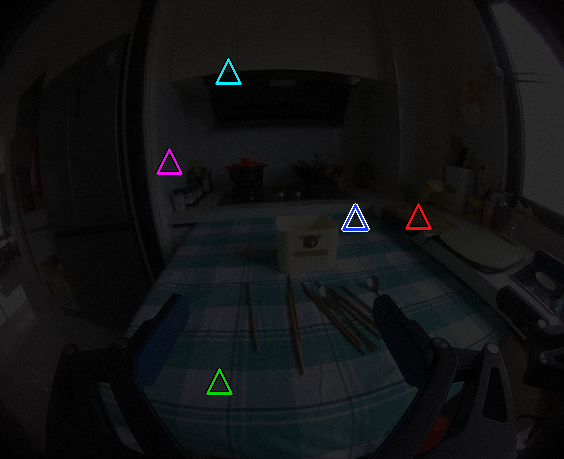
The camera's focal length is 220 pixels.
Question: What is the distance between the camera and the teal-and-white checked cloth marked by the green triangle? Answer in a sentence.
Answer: It's roughly 28.4 cm from the lens.

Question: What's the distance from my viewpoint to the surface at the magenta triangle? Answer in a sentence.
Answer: I'd estimate 100.4 cm.

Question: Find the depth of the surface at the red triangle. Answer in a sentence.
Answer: It's 77.3 cm away.

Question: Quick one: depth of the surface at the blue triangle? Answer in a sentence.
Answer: The surface at the blue triangle sits about 100.1 cm away.

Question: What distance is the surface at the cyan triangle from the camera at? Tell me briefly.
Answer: 90.5 cm from the camera.

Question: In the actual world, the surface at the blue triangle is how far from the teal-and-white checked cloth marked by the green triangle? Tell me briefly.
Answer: Best guess: 90.9 cm.

